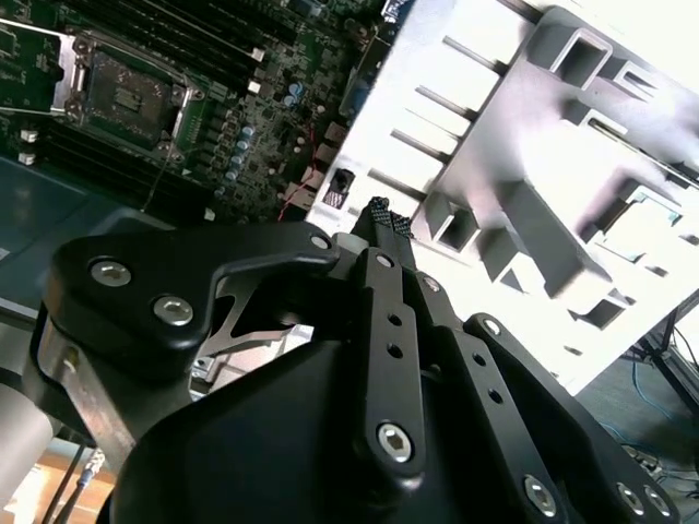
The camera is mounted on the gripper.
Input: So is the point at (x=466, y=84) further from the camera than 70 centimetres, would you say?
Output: no
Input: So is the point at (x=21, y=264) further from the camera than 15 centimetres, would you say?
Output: yes
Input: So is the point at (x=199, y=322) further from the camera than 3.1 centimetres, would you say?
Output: yes
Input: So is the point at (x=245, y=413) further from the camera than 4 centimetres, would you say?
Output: yes
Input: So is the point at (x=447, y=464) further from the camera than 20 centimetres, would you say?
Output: no
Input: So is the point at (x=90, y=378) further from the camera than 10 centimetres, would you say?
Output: no
